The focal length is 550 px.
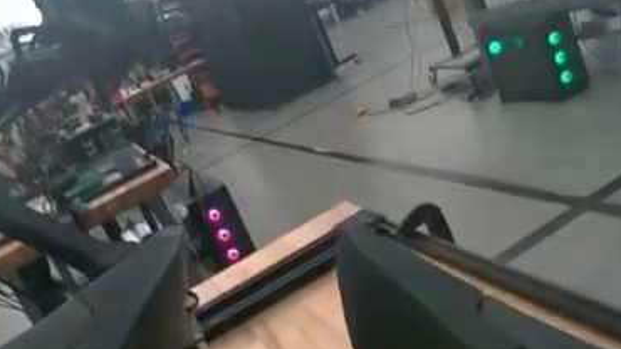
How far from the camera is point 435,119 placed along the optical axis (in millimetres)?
4047

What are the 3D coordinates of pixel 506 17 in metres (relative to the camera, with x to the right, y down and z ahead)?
(1.196, -0.980, 3.583)

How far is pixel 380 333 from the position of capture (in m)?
0.091

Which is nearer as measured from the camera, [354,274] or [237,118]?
[354,274]

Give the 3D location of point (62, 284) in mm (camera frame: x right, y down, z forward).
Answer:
(-967, 433, 2013)

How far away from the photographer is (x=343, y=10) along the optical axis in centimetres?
537.9

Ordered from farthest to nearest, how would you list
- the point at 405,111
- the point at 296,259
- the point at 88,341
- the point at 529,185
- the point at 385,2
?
the point at 385,2 → the point at 405,111 → the point at 529,185 → the point at 296,259 → the point at 88,341

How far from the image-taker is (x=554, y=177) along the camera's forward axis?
8.744 ft

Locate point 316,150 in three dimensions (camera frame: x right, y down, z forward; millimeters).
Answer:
(31, -198, 4444)

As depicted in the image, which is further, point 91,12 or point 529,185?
point 529,185

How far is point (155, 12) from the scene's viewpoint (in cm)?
53.4

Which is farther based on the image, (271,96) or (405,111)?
(271,96)

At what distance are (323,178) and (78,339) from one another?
376.6 cm

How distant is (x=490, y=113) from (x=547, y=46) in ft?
1.812

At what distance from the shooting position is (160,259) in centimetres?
8.4

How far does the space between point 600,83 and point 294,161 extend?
2098 millimetres

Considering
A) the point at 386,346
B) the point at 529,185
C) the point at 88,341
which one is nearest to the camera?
the point at 88,341

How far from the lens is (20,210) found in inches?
28.14

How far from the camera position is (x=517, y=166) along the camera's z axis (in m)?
2.909

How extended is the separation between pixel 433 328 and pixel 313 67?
5607 mm

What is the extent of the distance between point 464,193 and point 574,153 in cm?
53.2

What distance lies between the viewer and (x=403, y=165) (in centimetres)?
349.1

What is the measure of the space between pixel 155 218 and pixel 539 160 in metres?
1.899
